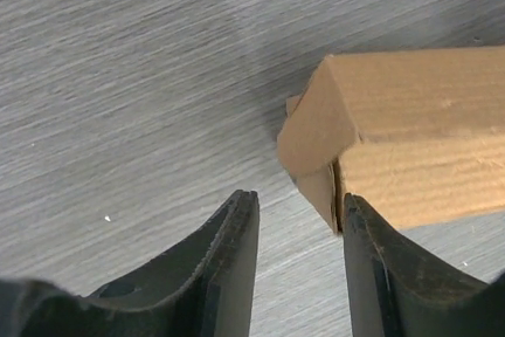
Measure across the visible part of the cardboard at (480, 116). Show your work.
Physical size ≈ 5.9 cm
Endpoints: (477, 48), (486, 212)
Size in the image = √((486 − 477)² + (212 − 48)²) = 164 px
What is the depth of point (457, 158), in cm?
16.6
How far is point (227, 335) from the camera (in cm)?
9.0
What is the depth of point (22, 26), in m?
0.22
